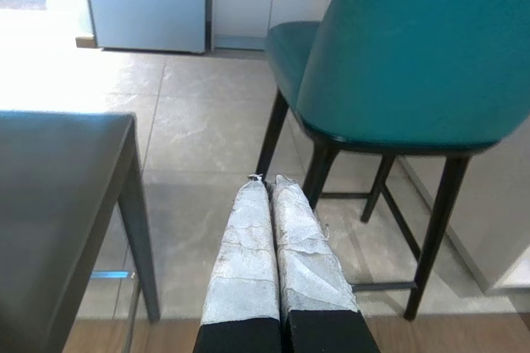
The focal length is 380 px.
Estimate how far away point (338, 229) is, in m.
1.24
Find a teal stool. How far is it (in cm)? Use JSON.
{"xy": [414, 78], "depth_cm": 48.8}
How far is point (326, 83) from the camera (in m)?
0.54
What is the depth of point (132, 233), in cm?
66.8
